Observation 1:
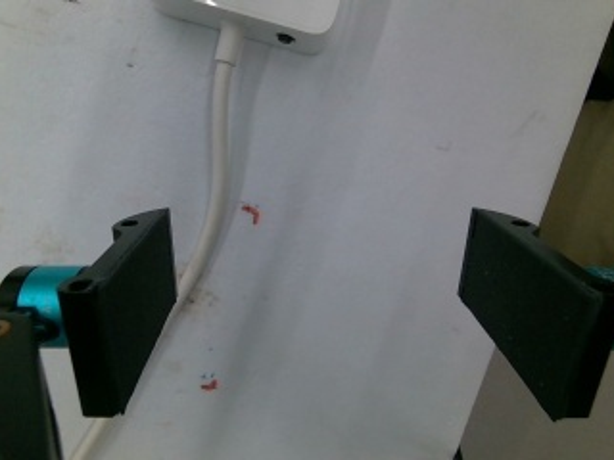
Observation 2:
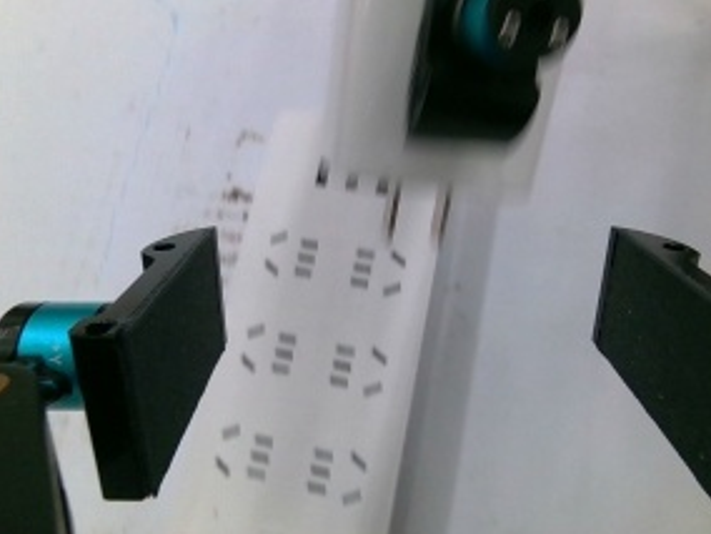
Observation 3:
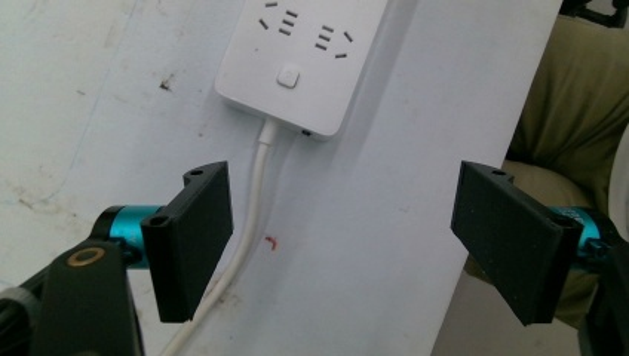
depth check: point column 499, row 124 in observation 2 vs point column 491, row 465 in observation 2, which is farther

point column 491, row 465 in observation 2

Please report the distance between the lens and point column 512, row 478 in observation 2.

23.4 cm

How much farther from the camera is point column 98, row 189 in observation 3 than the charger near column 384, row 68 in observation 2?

10.9 cm

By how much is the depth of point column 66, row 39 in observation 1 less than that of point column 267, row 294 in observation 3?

4.3 cm

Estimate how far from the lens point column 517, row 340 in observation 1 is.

9.1 cm

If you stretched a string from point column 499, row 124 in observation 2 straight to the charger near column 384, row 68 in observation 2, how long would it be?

2.8 cm

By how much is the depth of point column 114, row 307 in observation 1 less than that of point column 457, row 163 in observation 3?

17.1 cm

